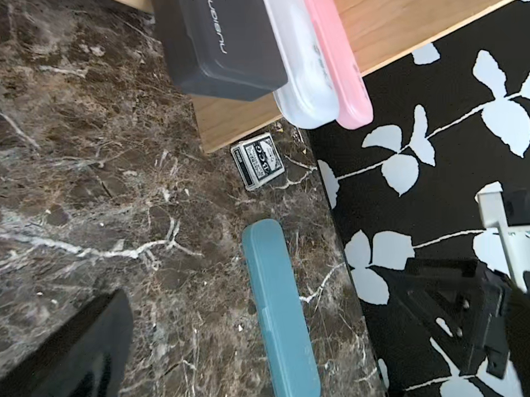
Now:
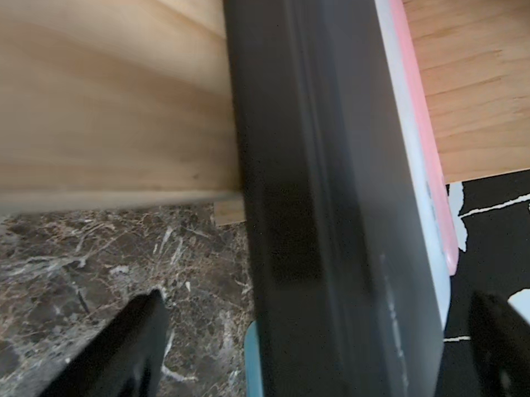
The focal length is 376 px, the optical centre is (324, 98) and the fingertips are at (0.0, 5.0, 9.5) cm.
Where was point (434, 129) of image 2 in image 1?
[350, 35]
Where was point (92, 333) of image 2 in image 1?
[116, 211]
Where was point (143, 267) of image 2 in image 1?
[148, 174]
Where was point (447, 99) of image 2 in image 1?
[356, 11]
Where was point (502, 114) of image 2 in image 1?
[394, 11]
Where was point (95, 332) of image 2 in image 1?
[118, 210]
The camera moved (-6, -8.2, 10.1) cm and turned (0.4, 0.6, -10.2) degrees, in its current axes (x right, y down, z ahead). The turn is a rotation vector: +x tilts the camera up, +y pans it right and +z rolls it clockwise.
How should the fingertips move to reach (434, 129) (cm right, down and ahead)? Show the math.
In image 1: (350, 35)
Lens distortion: small, but non-square pixels can throw off triangulation
Estimated depth ≈ 32.3 cm
Right of the camera ≈ 9.4 cm
Down from the camera ≈ 2.5 cm
Offset = (right, down, depth) − fingertips = (9.4, 2.5, 32.3) − (0.0, 5.0, 9.5) = (9.4, -2.5, 22.8) cm
Between the fingers? no
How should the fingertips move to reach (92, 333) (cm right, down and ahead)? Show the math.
In image 1: (116, 211)
Lens distortion: small
With the camera's turn undone = (116, 211) rotated by (-0.4, -0.6, 10.2) degrees = (93, 175)
Disparity in y = 175 − 333 = -158 px
Pixels from centre = 175 − 98 = 77 px
Depth = (focal length × move down − pixels from centre × move ahead) / disparity = (376 × (-8.2) − 77 × 10.1) / (-158) = (-3083.2 − 777.7) / (-158) = -3860.9 / (-158) = 24.4 cm
Right of the camera ≈ -15.1 cm
Down from the camera ≈ 14.4 cm
Offset = (right, down, depth) − fingertips = (-15.1, 14.4, 24.4) − (0.0, 5.0, 9.5) = (-15.1, 9.4, 14.9) cm
Between the fingers? no
